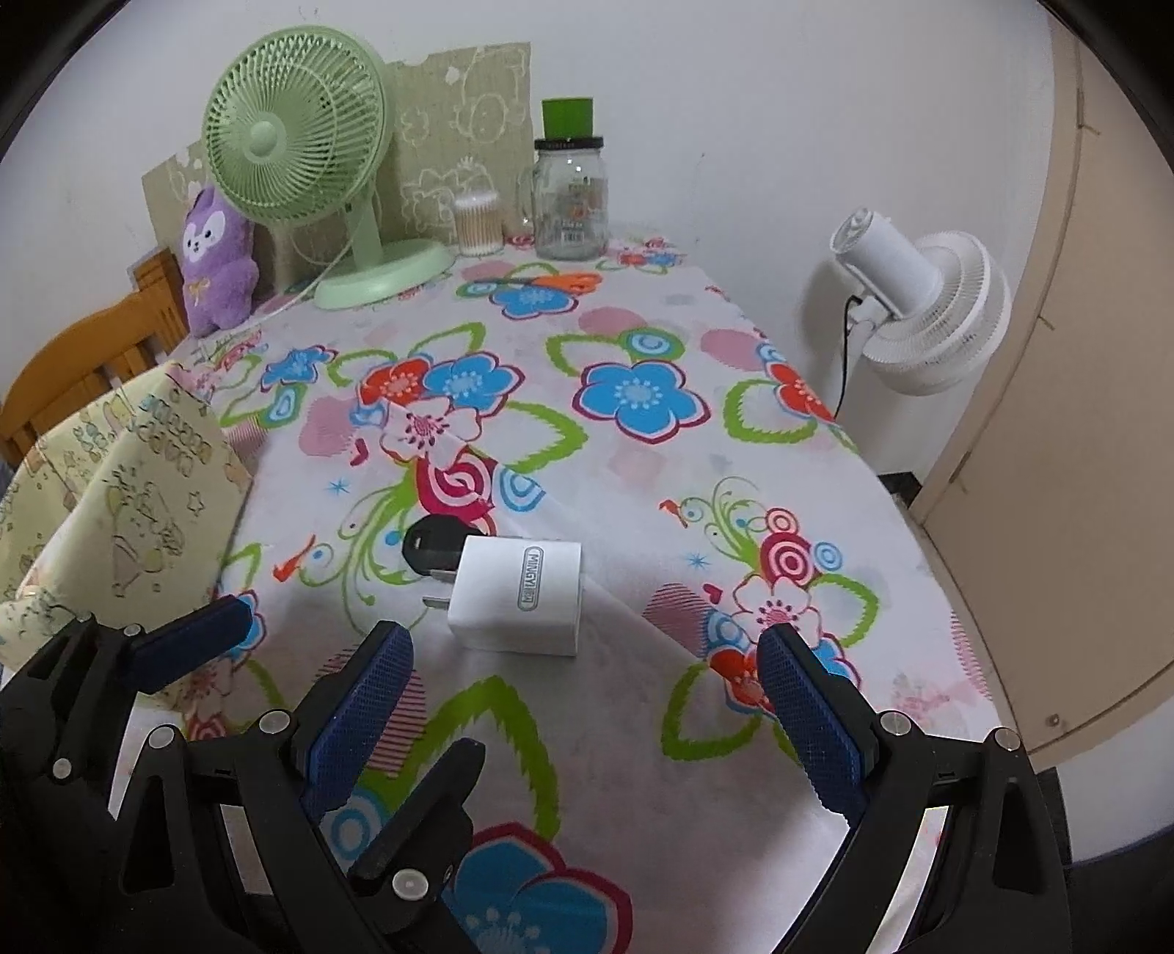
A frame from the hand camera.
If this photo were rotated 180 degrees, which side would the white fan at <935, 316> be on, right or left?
Left.
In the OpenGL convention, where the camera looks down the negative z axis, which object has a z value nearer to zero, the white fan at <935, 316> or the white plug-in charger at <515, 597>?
The white plug-in charger.
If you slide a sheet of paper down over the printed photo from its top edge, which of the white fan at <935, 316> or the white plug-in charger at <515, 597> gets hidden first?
The white fan.
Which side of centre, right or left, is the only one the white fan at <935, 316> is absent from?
Left.
